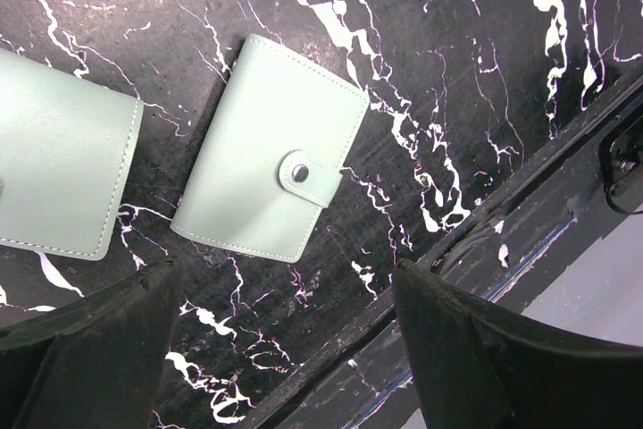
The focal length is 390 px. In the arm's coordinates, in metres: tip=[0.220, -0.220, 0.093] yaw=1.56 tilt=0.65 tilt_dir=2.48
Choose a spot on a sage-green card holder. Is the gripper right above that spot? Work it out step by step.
Sage-green card holder: pixel (266, 173)
Spot straight below the gripper: (238, 213)
Error right in the picture ≈ 0.016 m
Error up in the picture ≈ 0.019 m
Picture right, in the arm's axes = (cos(yaw), sin(yaw)) = (cos(1.56), sin(1.56)) = (0.011, 1.000)
Picture up, in the arm's axes = (-sin(yaw), cos(yaw)) = (-1.000, 0.011)
Move = error right · picture right + error up · picture up = 0.016 · (0.011, 1.000) + 0.019 · (-1.000, 0.011) = (-0.019, 0.016) m
Goal = tip + move = (0.220, -0.220) + (-0.019, 0.016) = (0.201, -0.204) m
Length of the move = √((-0.019)² + 0.016²) = 0.025 m
Lined up (within 0.02 m)? 0.025 ≥ 0.02, so no
